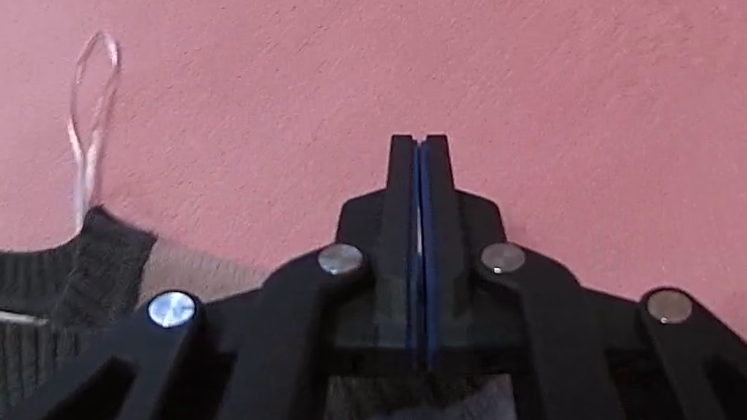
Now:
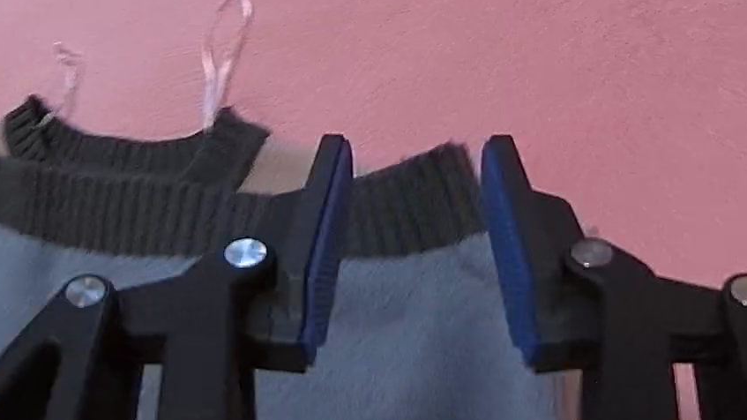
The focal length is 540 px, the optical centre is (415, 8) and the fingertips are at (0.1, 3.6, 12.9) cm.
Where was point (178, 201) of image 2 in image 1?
[50, 353]
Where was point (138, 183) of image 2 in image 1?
[2, 328]
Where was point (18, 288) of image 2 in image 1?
out of view
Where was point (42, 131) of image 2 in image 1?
out of view
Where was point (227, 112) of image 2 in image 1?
[98, 213]
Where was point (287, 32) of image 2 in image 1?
[175, 79]
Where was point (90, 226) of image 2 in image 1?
out of view
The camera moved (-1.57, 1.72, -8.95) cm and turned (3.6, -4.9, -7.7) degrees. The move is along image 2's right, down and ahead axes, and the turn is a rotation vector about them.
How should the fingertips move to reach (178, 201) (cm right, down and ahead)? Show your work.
Match in image 1: (50, 353)
Lens distortion: too large to triangulate
Depth ≈ 22.1 cm
Right of the camera ≈ -11.0 cm
Down from the camera ≈ 8.9 cm
Offset = (right, down, depth) - fingertips = (-11.0, 8.9, 22.1) - (0.1, 3.6, 12.9) = (-11.1, 5.3, 9.2) cm
Between the fingers? no
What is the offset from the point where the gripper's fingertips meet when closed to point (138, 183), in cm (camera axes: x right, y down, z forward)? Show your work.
Match in image 1: (2, 328)
Lens distortion: too large to triangulate
Depth ≈ 22.5 cm
Right of the camera ≈ -13.4 cm
Down from the camera ≈ 8.4 cm
Offset = (right, down, depth) - fingertips = (-13.4, 8.4, 22.5) - (0.1, 3.6, 12.9) = (-13.5, 4.8, 9.6) cm
Between the fingers? no
